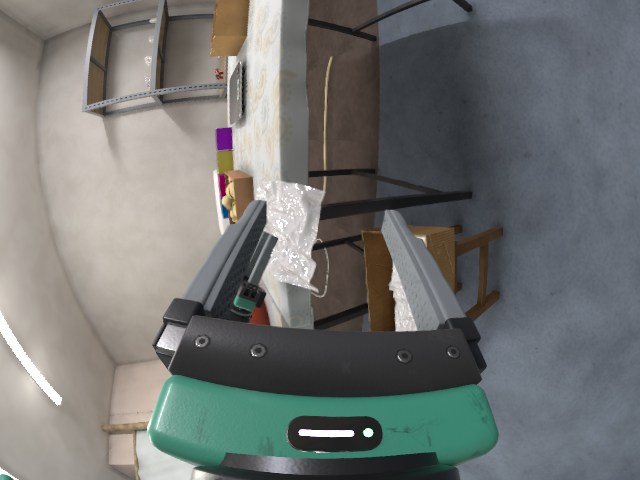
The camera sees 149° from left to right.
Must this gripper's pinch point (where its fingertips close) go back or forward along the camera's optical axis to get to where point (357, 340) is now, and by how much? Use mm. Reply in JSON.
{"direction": "back", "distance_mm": 107}

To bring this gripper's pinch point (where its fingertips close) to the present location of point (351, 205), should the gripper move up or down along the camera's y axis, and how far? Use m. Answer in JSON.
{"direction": "up", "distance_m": 0.060}

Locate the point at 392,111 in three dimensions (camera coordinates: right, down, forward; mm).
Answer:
(352, -624, 1043)

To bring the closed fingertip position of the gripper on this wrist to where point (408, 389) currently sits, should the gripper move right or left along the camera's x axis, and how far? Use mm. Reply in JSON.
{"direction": "right", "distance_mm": 17}

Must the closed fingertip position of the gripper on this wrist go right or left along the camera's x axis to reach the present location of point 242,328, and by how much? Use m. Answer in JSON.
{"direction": "left", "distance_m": 0.024}

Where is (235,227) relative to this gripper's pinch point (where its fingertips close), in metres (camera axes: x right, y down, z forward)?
(-0.049, 0.010, -0.042)

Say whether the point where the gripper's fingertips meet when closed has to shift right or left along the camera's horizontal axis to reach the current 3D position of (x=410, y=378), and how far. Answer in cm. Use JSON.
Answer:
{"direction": "right", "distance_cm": 1.8}

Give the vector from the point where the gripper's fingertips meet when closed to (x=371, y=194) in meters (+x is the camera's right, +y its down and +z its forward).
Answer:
(0.283, -0.237, 1.164)

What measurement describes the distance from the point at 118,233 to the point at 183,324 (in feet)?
8.299

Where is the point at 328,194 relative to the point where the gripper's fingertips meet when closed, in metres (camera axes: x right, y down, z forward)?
(0.058, -0.315, 1.601)

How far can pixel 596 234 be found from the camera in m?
0.376

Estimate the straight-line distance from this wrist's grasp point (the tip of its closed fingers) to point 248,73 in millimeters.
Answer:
552

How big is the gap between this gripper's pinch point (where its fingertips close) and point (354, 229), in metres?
1.400

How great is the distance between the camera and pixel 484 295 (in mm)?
667

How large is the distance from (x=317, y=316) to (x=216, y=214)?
1425 millimetres

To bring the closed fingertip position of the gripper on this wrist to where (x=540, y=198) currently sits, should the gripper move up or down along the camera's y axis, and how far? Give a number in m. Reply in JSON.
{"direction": "up", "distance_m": 0.113}

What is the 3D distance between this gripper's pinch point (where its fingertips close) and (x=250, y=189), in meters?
0.471

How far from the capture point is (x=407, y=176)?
41.92 inches

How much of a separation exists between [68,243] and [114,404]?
1809mm

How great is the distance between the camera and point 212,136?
193.4 cm
